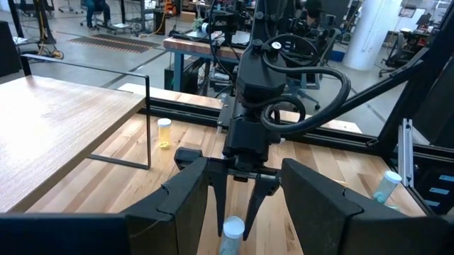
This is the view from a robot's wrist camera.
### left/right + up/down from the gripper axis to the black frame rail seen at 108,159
Left 23.6 centimeters, down 14.4 centimeters

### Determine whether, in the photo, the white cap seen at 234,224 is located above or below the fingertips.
Below

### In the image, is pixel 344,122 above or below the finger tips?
Above

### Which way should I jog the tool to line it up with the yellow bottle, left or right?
Left

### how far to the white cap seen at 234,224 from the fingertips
18.7 centimeters

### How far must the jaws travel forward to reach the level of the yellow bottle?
34.4 centimeters

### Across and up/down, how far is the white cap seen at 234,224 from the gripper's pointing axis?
Left 0.4 centimeters, down 14.3 centimeters

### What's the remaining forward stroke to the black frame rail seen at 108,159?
28.4 centimeters

